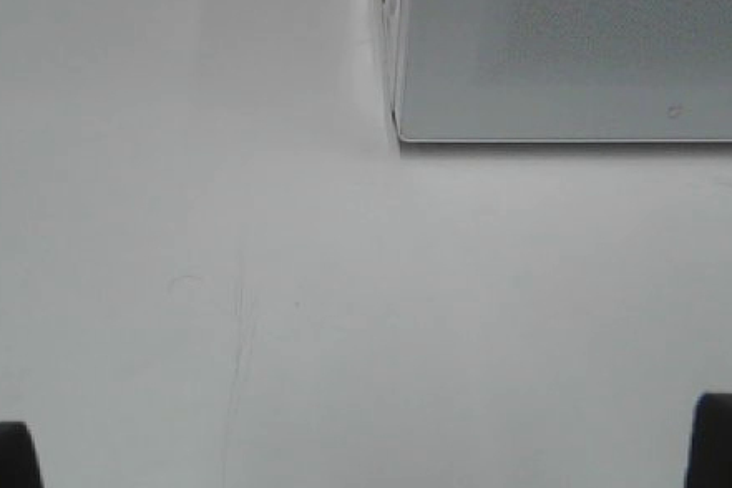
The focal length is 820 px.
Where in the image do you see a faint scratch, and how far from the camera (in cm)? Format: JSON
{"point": [238, 354], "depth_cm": 43}
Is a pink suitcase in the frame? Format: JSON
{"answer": false}
